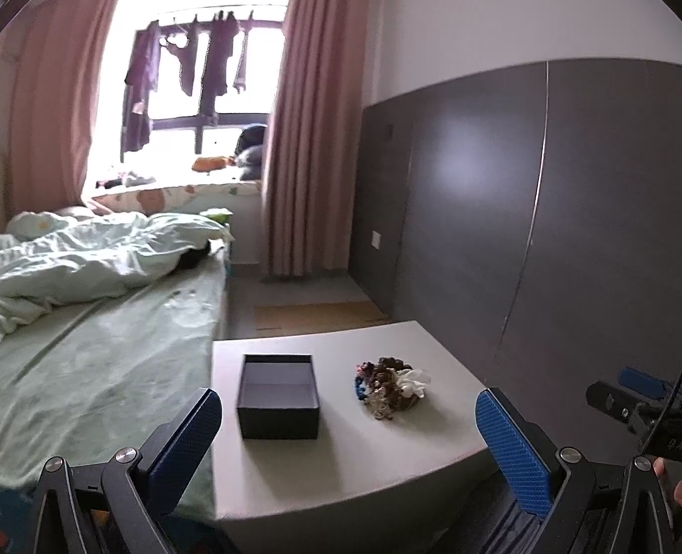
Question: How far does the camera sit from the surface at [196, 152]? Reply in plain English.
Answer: Roughly 241.9 centimeters.

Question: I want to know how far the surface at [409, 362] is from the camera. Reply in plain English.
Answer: Close to 53.2 centimeters.

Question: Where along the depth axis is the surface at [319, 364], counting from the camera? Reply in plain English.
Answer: Maybe 51.0 centimeters.

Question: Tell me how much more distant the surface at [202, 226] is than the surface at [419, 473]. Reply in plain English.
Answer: 66.6 centimeters behind.

